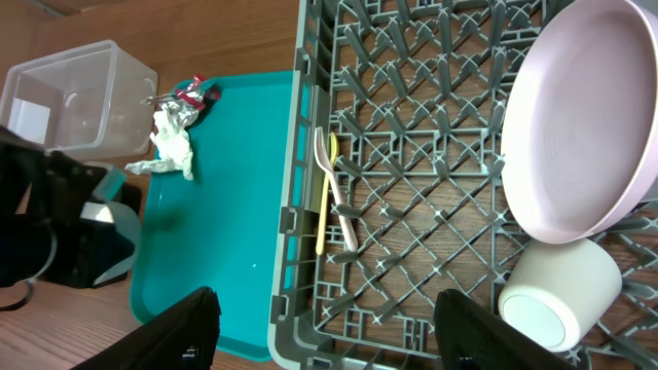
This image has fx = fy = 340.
How far must I push the gripper forward so the fingertips line up with the yellow spoon at x=332, y=137? Answer in a sentence. In the gripper's forward direction, the gap from the tips to the yellow spoon at x=332, y=137 measures 352 mm.
How much further along its pointing direction must the tool tip go to reach the level of the small white cup at x=562, y=287? Answer in a sentence. Depth-wise, along the approach, the small white cup at x=562, y=287 lies in front of the fingers by 123 mm.
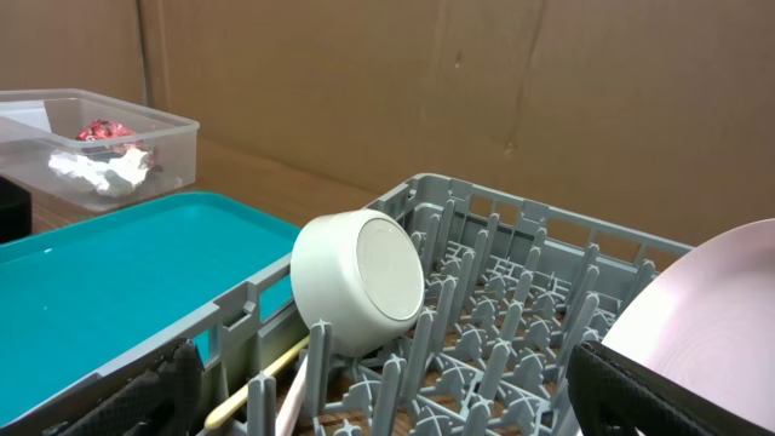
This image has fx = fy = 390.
How far must I push the gripper forward so the fingertips line up with the small white cup at x=356, y=270? Answer in a sentence. In the gripper's forward direction, the gap from the tips to the small white cup at x=356, y=270 measures 158 mm.
How much further along its pointing direction must the tool tip go to reach the level of the pale pink plate at x=693, y=328? Answer in a sentence. Depth-wise, along the approach, the pale pink plate at x=693, y=328 lies in front of the fingers by 142 mm.
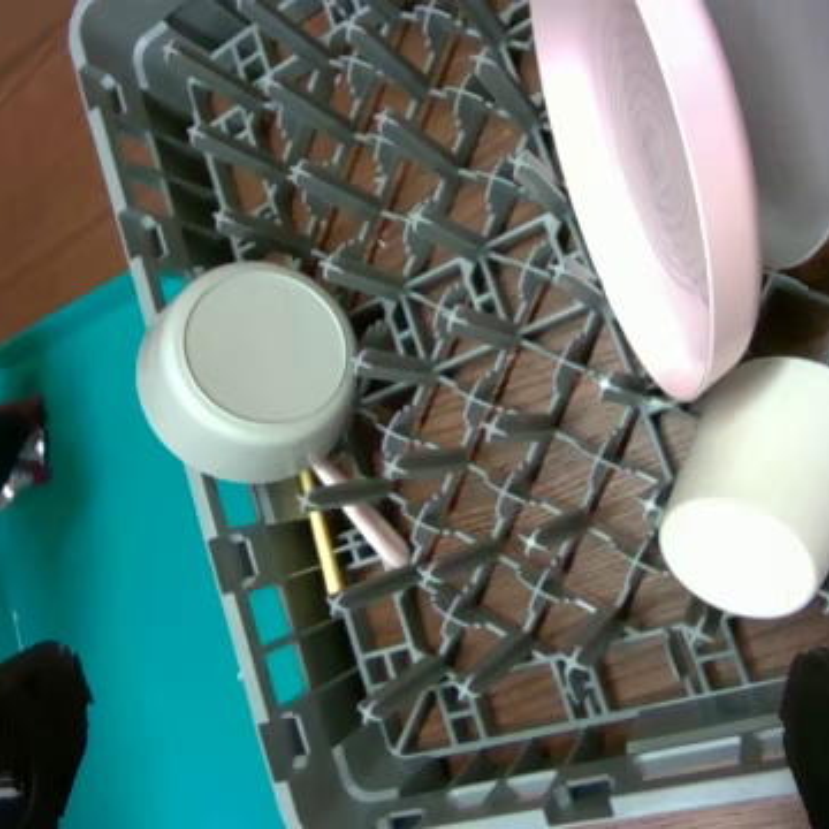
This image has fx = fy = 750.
How far must I push the gripper forward so the fingertips line up with the small white cup at x=786, y=468? Answer in a sentence. In the gripper's forward direction, the gap from the tips to the small white cup at x=786, y=468 measures 162 mm.
